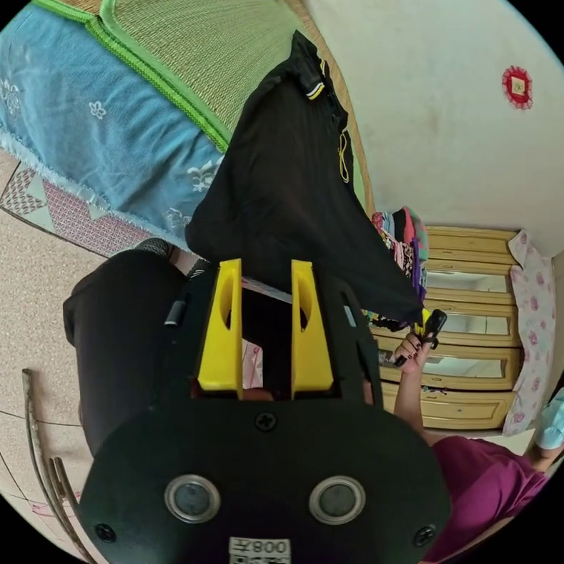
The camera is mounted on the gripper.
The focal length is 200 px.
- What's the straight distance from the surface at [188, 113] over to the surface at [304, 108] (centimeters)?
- 47.0 centimetres.
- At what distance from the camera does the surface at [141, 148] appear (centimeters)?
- 21.4 centimetres.
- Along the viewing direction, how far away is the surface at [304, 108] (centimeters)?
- 47.9 centimetres.
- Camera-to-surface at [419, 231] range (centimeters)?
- 187.6 centimetres.
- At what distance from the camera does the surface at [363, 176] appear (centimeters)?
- 157.2 centimetres.
